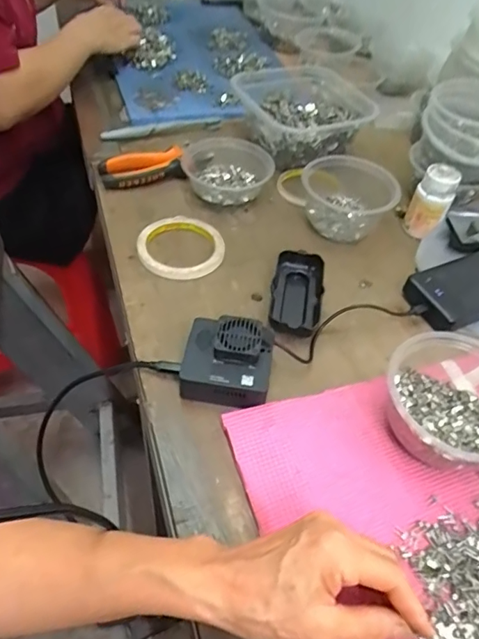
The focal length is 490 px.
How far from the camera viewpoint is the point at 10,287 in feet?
2.238

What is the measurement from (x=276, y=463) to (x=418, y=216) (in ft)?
1.195

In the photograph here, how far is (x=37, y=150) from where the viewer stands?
79.3 centimetres

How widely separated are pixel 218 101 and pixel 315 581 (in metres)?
0.702

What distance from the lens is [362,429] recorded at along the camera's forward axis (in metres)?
0.420

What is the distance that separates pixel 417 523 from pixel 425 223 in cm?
36.2

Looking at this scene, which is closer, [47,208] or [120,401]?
[47,208]

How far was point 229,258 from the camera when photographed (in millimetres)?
554

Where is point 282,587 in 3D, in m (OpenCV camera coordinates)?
(0.024, 0.152, 0.277)

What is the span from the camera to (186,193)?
631 mm

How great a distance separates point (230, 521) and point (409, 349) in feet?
0.657

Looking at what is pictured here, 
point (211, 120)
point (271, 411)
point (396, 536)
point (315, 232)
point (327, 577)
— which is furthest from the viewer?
point (211, 120)

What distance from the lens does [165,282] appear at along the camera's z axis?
526 millimetres

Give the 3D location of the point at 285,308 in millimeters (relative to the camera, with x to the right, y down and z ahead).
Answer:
(49, -12, 518)

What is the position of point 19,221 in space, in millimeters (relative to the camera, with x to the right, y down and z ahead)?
(-360, -160, 802)

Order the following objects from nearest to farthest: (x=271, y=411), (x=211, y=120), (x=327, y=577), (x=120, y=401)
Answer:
(x=327, y=577), (x=271, y=411), (x=211, y=120), (x=120, y=401)

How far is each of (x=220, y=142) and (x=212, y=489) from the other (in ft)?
1.472

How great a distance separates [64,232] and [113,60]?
28.7 cm

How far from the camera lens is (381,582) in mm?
284

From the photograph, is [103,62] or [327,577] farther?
[103,62]

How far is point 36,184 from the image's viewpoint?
0.766 meters

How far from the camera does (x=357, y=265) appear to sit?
0.570 metres

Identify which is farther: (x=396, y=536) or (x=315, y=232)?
(x=315, y=232)
